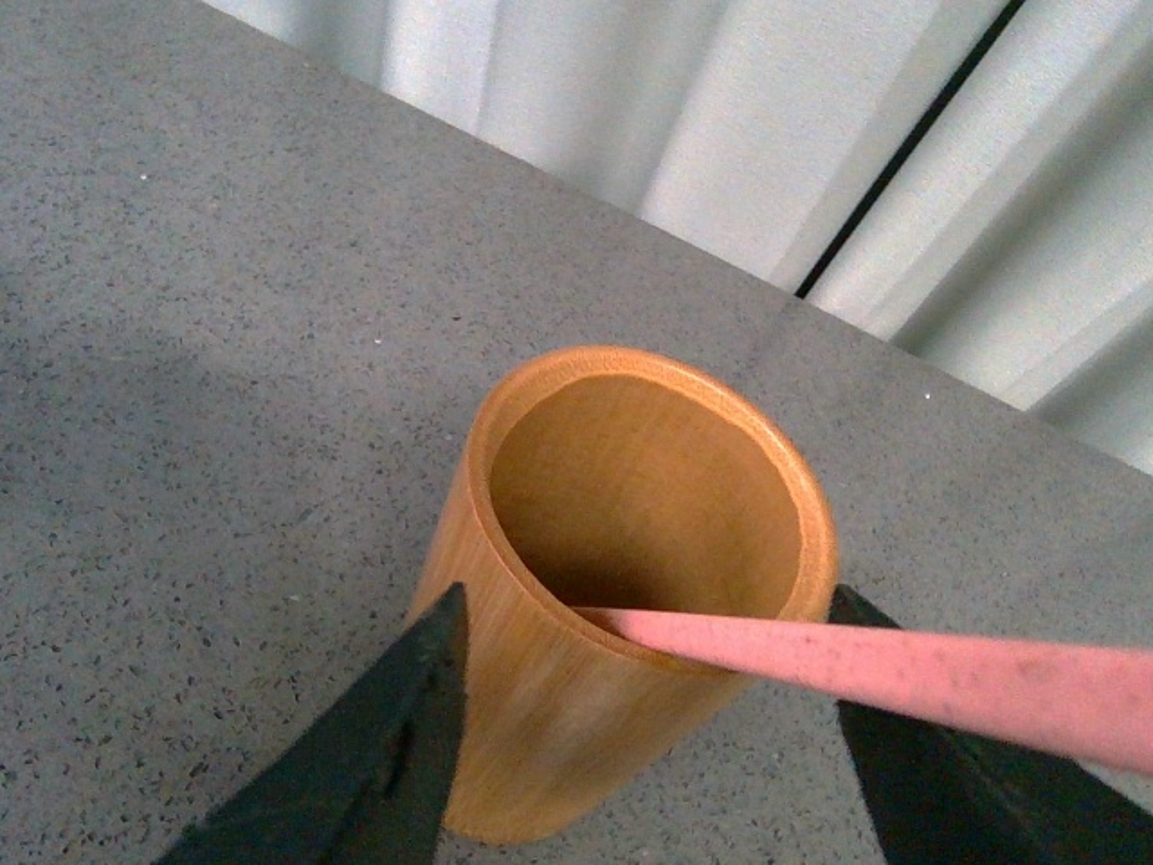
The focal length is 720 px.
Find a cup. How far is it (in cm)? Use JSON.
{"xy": [618, 482], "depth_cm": 18.9}
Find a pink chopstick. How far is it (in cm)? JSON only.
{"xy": [1071, 701], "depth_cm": 4.5}
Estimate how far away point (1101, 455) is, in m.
0.48
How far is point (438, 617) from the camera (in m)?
0.09
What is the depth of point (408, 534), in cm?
26.6
